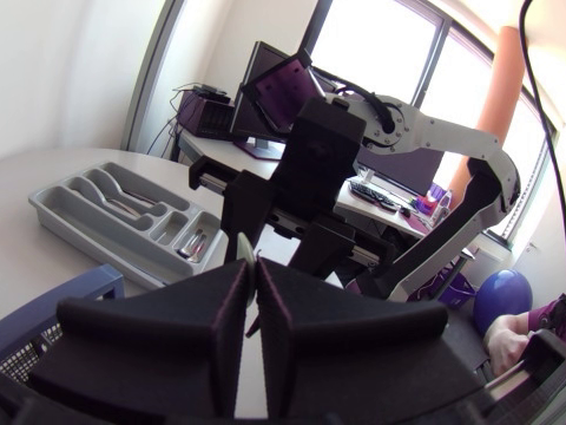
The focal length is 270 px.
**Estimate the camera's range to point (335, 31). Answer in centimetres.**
I'd say 191.1 centimetres.

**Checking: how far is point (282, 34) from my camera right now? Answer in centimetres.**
Looks like 179.3 centimetres.

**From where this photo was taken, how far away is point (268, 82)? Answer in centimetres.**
Point (268, 82) sits about 17.0 centimetres away.

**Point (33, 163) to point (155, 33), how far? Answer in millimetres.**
That's roughly 557 millimetres.

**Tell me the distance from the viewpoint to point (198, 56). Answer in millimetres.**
Approximately 1588 millimetres.

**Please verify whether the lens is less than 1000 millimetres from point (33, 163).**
yes

